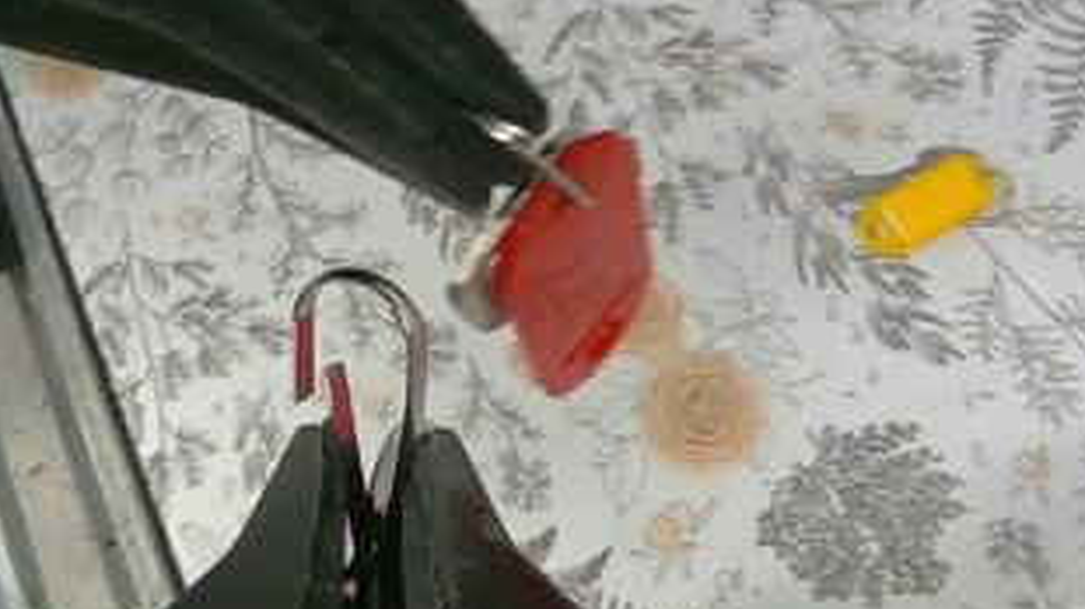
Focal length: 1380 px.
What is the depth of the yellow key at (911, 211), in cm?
45.7
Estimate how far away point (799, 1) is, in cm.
50.3
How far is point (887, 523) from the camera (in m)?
0.424
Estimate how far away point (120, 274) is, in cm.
51.6
